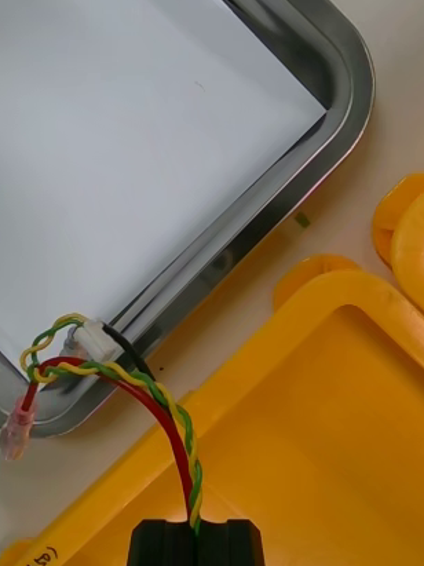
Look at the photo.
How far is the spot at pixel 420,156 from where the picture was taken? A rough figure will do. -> Close to 27 centimetres.
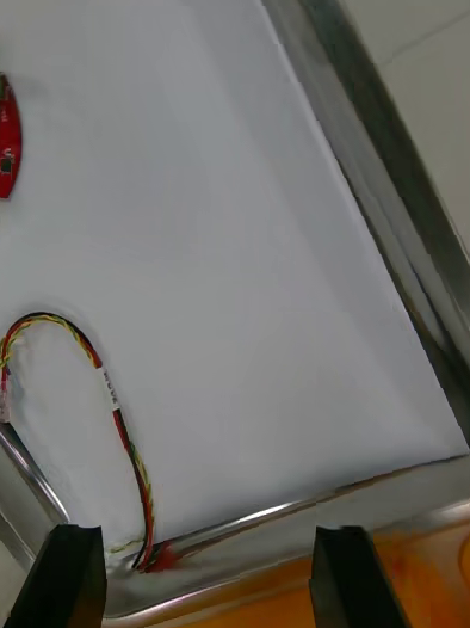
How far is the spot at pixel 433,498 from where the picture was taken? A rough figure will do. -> Close to 21 centimetres.
